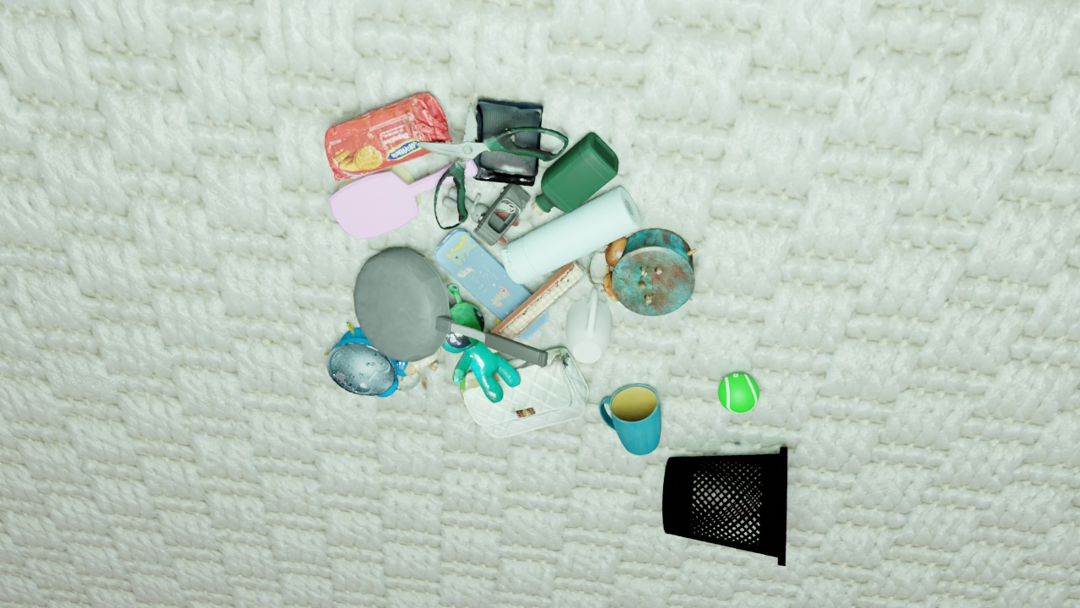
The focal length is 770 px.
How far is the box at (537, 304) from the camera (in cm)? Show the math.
Opposite edges: (501, 336), (579, 265)
True span ~ 15.6 cm
Span in pixels = sqrt((579 - 501)**2 + (336 - 265)**2) = 105 px
Distance from the camera = focal length * true span / span in pixels = 770 * 15.6 / 105 = 114.4 cm
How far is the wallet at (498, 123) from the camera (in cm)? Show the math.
Opposite edges: (508, 100), (508, 183)
True span ~ 11.2 cm
Span in pixels = 183 - 100 = 83 px
Distance from the camera = focal length * true span / span in pixels = 770 * 11.2 / 83 = 103.9 cm
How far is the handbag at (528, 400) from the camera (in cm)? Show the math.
Opposite edges: (470, 414), (583, 376)
True span ~ 20.0 cm
Span in pixels = sqrt((583 - 470)**2 + (414 - 376)**2) = 119 px
Distance from the camera = focal length * true span / span in pixels = 770 * 20.0 / 119 = 129.4 cm
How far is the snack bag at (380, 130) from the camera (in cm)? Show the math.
Opposite edges: (327, 159), (445, 115)
True span ~ 16.7 cm
Span in pixels = sqrt((445 - 327)**2 + (159 - 115)**2) = 126 px
Distance from the camera = focal length * true span / span in pixels = 770 * 16.7 / 126 = 102.1 cm
